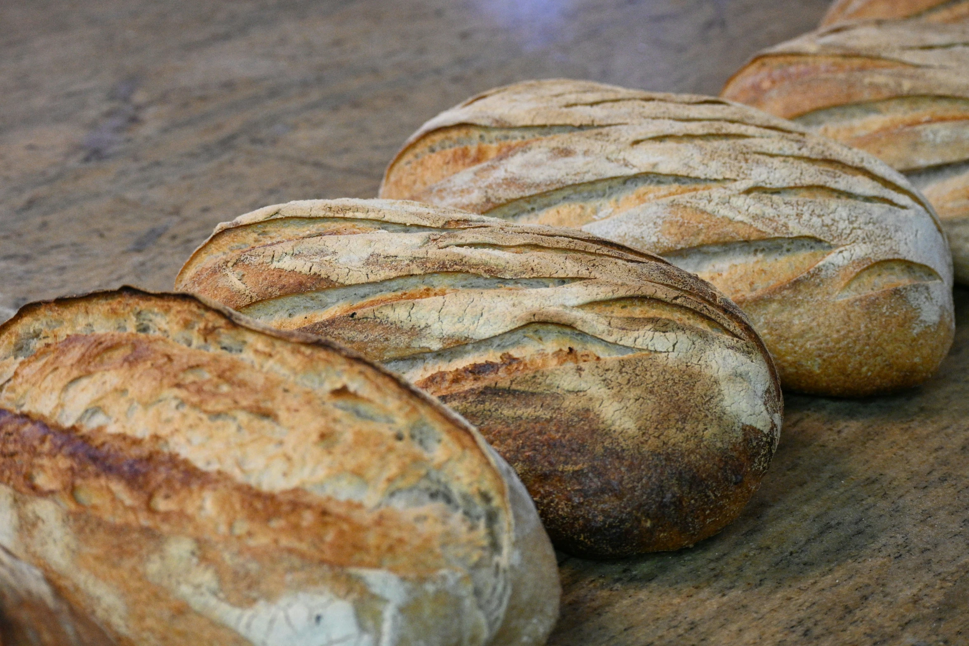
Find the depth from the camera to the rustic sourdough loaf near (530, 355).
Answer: Looks like 59.6 centimeters.
